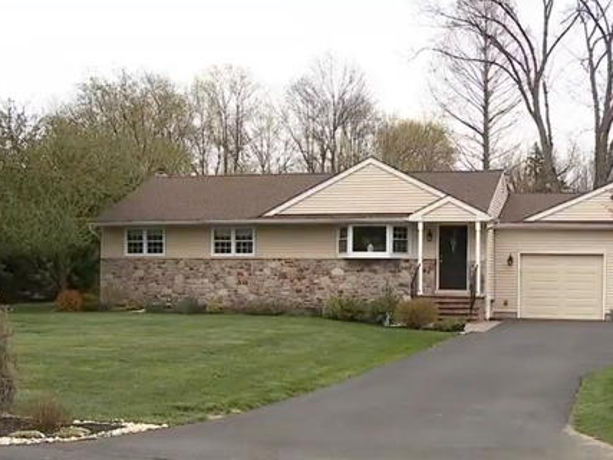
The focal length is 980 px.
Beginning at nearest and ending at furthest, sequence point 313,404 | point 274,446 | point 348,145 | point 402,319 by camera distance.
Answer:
point 274,446 < point 313,404 < point 402,319 < point 348,145

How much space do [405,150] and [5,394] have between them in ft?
130

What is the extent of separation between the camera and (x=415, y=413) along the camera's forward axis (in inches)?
465

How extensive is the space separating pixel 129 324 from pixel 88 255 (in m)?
12.0

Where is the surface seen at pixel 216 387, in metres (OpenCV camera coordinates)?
(-1.22, 2.12, 13.37)

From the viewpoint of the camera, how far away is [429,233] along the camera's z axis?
1066 inches

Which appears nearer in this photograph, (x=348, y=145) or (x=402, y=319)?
(x=402, y=319)

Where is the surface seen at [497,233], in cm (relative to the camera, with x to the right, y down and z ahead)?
(539, 10, 2754)

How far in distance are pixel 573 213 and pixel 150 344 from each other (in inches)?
544

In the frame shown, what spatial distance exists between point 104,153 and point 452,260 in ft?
39.2

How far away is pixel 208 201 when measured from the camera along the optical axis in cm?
3066

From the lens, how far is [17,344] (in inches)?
713

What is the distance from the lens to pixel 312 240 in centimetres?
2830

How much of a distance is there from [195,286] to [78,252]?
5970mm

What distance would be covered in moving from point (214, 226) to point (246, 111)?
2478 cm

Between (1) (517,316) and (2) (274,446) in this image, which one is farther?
(1) (517,316)

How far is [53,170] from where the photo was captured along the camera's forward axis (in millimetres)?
29988

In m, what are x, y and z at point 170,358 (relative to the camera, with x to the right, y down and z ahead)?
(-2.21, 2.09, 16.13)

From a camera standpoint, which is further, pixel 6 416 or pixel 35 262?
pixel 35 262

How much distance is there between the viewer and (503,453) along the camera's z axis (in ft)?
29.9

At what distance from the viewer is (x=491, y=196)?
27733 mm

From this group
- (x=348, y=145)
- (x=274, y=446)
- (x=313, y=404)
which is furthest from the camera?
(x=348, y=145)

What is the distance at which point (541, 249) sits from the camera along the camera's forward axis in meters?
27.2
